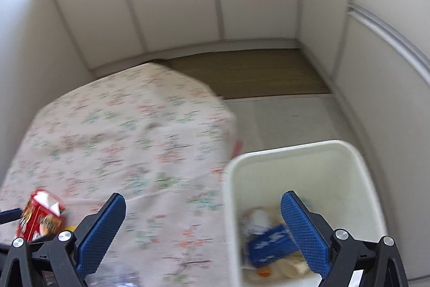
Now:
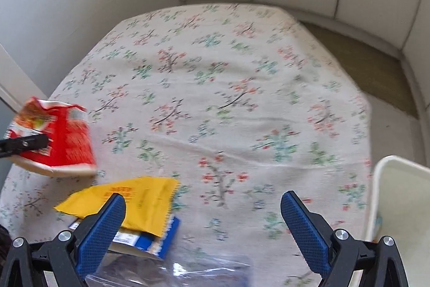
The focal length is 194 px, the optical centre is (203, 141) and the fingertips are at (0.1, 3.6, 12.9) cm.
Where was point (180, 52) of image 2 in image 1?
[74, 134]
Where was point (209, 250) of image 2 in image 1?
[109, 265]
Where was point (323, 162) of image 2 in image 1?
[169, 185]
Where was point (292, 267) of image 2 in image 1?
[164, 267]
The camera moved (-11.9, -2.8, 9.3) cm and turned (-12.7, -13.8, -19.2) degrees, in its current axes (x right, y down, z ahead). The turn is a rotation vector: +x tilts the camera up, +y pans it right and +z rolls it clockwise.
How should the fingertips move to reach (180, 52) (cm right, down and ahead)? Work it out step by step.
Same point in image 1: (74, 134)
Lens distortion: too large to triangulate
Depth: about 29.7 cm
Right of the camera: about -3.8 cm
Down from the camera: about -14.9 cm
Offset = (right, down, depth) - fingertips = (-3.8, -14.9, 29.7) - (0.1, 3.6, 12.9) = (-3.9, -18.5, 16.8) cm
Between the fingers? no
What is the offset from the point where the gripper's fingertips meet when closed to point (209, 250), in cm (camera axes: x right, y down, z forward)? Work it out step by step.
Same point in image 1: (109, 265)
Lens distortion: too large to triangulate
Depth: about 16.5 cm
Right of the camera: about 0.6 cm
Down from the camera: about 10.4 cm
Offset = (right, down, depth) - fingertips = (0.6, 10.4, 16.5) - (0.1, 3.6, 12.9) = (0.5, 6.8, 3.6) cm
Between the fingers? no
